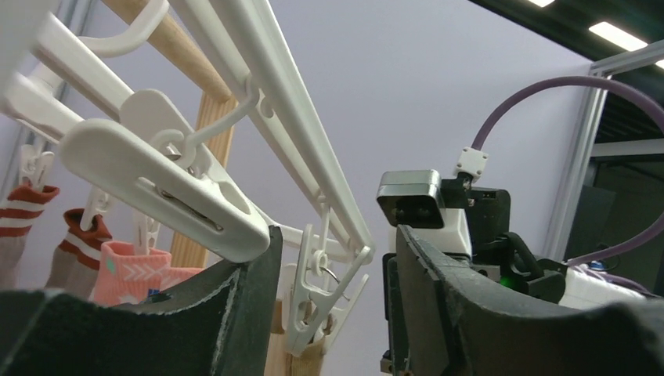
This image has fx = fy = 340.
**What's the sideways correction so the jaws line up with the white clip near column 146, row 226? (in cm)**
18.7 cm to the left

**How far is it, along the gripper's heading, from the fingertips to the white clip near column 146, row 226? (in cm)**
10.1 cm

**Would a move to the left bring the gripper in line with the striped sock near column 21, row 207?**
yes

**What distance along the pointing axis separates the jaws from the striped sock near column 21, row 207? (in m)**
0.125 m

